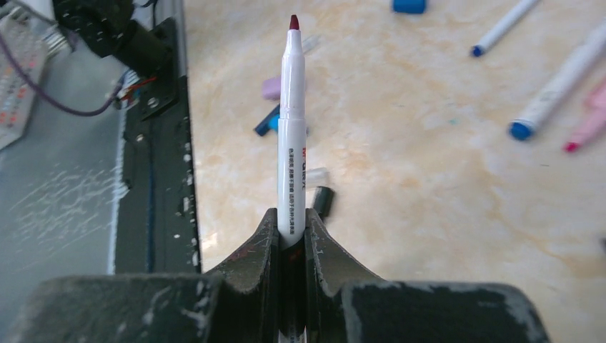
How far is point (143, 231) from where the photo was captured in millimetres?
349

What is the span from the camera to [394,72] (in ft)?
0.93

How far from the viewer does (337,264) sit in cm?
8.3

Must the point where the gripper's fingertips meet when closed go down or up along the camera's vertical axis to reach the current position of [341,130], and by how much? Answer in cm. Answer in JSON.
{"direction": "up", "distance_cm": 6.1}

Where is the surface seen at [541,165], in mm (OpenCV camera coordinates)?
(159, -6, 204)

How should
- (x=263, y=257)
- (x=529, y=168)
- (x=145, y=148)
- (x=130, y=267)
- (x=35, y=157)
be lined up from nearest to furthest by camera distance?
(x=263, y=257), (x=529, y=168), (x=130, y=267), (x=145, y=148), (x=35, y=157)

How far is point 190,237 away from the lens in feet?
1.04

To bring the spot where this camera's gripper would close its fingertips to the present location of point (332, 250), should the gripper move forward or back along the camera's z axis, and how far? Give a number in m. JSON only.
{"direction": "back", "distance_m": 0.054}

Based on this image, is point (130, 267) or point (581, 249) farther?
point (130, 267)

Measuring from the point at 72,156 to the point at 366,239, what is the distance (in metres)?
0.49

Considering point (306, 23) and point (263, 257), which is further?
point (306, 23)

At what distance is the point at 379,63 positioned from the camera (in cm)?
29.6

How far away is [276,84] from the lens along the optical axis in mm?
323

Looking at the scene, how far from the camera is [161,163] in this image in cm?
38.5

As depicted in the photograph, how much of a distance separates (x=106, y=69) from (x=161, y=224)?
0.39 metres

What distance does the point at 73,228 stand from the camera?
412 millimetres

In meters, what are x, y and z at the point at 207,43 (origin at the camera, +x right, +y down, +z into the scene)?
(-0.139, -0.190, 0.448)

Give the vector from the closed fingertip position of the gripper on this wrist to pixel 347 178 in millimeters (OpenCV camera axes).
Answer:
(42, -17, 116)

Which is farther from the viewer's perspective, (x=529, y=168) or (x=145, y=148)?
(x=145, y=148)

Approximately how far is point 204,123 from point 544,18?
34.8 centimetres

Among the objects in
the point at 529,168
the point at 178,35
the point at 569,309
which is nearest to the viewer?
the point at 569,309

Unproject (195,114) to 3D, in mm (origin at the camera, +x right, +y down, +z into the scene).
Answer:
(-139, -76, 397)

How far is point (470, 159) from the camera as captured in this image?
0.23 metres

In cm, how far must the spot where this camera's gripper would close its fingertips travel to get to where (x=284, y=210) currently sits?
4.0

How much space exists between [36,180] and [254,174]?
44.8 cm

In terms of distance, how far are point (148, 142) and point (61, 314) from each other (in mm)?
423

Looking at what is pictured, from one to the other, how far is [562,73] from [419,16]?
0.451 feet
